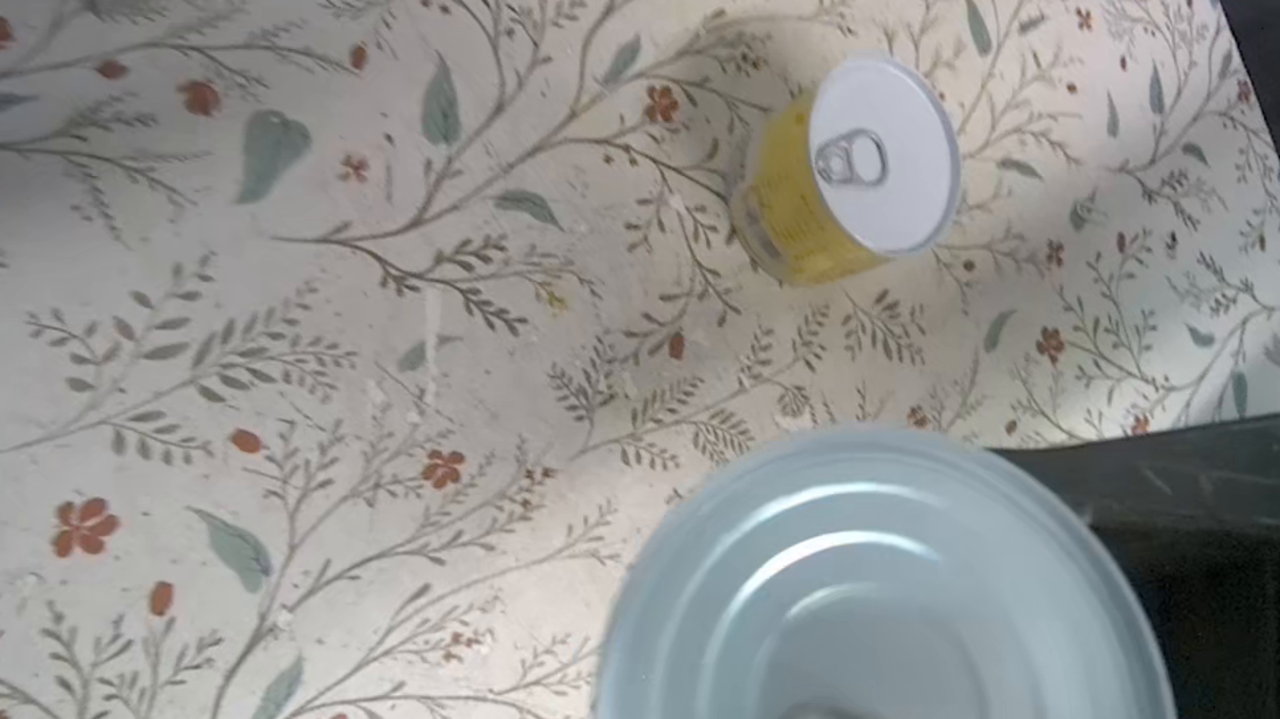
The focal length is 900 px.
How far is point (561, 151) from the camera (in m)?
0.35
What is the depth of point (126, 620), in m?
0.27
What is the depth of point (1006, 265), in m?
0.46
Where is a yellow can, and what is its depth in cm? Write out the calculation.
Pixel: (852, 182)
Edges: (754, 259), (944, 109)
Size in pixels = √((944 − 754)² + (259 − 109)²) = 242 px
Real size ≈ 9.5 cm
Distance = focal length × real size ÷ size in pixels = 900 × 9.5 ÷ 242 = 35.3 cm
